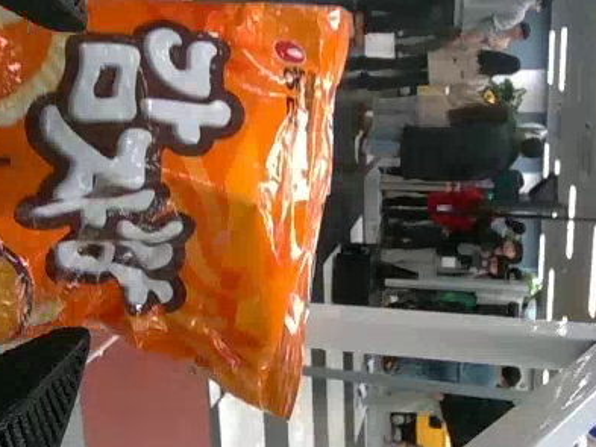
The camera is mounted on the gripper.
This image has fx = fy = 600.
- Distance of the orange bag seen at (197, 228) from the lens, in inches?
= 8.3
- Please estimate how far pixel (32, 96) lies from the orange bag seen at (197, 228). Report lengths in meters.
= 0.070
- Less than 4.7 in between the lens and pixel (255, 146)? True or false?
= false
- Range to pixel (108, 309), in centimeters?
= 22.6
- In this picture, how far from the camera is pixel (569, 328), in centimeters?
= 24.4
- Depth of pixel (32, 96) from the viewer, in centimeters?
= 19.8
